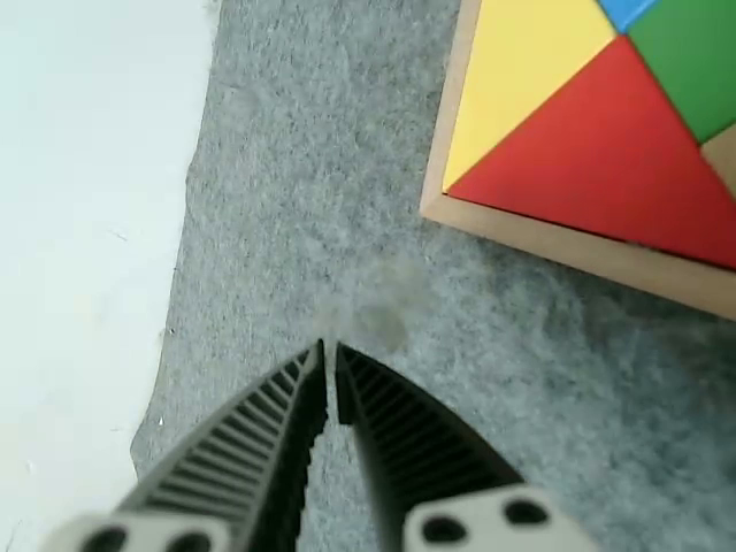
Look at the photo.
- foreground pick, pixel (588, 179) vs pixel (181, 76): pixel (588, 179)
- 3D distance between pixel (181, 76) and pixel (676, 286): 0.401 metres
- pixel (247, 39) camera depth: 0.320 metres
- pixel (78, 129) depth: 0.401 metres
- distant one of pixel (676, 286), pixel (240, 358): pixel (240, 358)
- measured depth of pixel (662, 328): 0.125 metres
